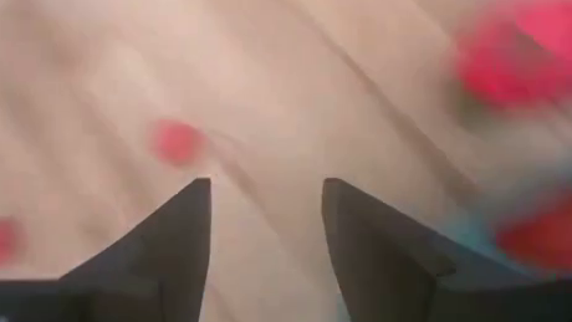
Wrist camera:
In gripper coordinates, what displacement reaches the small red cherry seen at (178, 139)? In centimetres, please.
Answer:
Left by 4.4 cm; down by 4.0 cm; forward by 12.6 cm
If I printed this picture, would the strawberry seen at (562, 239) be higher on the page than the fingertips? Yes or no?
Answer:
No
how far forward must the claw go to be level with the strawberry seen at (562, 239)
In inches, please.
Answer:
2.5 in
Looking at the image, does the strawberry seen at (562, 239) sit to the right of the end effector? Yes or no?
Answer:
Yes
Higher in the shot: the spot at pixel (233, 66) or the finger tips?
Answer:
The spot at pixel (233, 66)
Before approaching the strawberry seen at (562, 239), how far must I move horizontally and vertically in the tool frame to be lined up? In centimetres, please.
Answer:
Right by 14.7 cm; down by 6.5 cm
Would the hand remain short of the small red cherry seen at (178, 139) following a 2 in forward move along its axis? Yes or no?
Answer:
Yes
